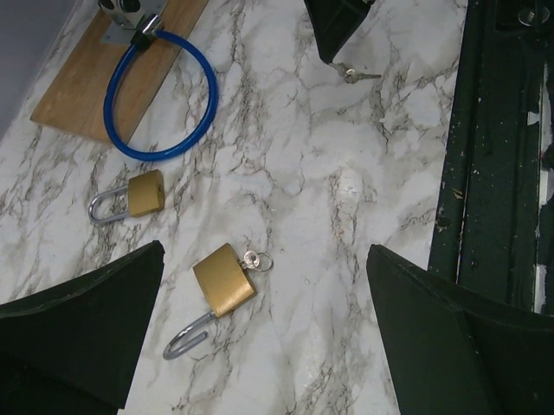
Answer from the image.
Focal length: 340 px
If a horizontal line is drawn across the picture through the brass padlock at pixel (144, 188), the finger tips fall below it.
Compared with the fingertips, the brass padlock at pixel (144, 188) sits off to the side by 170 millimeters left.
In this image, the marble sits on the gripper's right.
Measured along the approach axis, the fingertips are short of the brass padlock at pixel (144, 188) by 227 millimeters.
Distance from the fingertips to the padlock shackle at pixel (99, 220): 389 millimeters.
